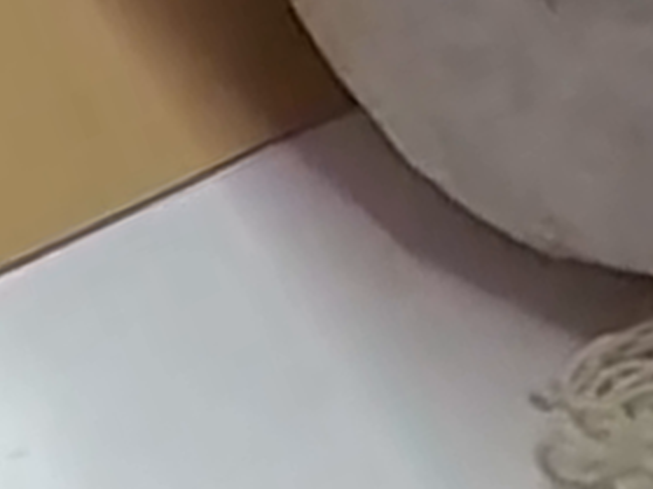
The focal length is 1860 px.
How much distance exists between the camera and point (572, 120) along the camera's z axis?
0.26m

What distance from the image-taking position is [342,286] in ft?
1.03

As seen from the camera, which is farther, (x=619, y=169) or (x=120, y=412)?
(x=120, y=412)

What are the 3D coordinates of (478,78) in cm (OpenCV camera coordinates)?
(2.1, -2.3, 26.1)

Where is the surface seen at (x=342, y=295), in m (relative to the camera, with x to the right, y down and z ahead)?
(0.003, 0.009, 0.314)

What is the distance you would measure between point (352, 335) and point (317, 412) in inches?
0.60

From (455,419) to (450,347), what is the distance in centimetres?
1.3

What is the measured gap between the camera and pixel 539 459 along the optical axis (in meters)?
0.30

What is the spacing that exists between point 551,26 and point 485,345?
0.271 ft

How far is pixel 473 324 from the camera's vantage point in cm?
31.4

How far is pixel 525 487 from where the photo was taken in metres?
0.30

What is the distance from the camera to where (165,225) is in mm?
316

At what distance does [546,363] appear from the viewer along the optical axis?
312 millimetres

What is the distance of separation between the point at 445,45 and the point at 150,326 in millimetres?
77

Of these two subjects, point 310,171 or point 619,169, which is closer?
point 619,169

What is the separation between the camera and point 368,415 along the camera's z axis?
30.4cm

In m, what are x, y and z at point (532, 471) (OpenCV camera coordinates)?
(0.033, 0.036, 0.303)

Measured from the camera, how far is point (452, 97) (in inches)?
10.57

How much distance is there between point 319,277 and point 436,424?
3.2 centimetres
